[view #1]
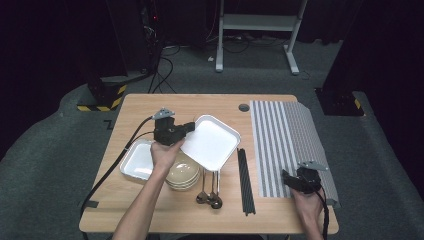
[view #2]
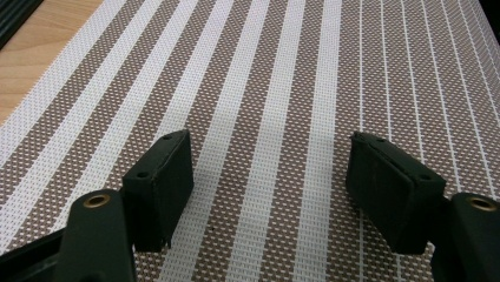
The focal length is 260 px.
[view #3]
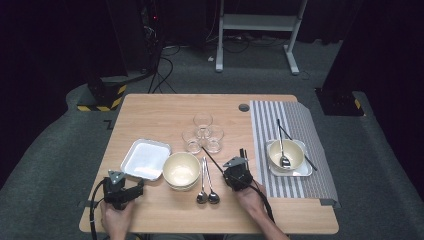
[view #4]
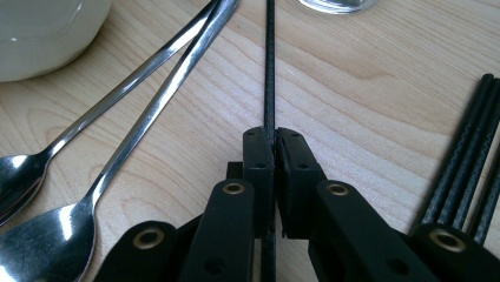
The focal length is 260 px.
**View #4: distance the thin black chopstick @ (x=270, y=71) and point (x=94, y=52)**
92 millimetres.

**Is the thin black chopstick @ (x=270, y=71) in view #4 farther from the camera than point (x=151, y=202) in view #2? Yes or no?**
Yes.

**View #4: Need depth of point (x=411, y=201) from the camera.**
108 millimetres.

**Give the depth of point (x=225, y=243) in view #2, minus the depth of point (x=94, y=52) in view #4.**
-38 millimetres.

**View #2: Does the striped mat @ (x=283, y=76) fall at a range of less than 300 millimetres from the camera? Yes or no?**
Yes.

